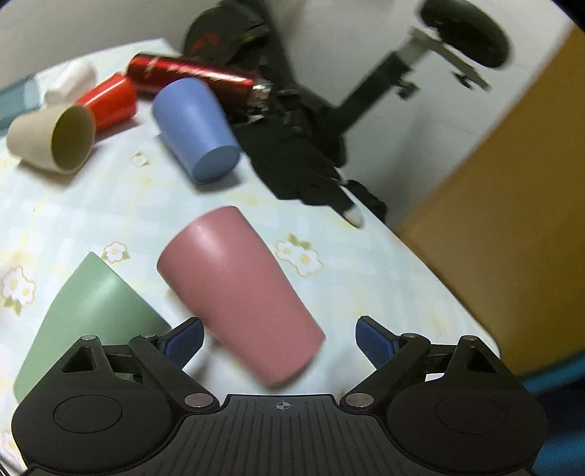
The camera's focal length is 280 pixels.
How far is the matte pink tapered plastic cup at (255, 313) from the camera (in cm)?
15.8
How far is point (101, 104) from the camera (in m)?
0.214
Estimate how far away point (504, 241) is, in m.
0.234
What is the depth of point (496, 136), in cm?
19.3
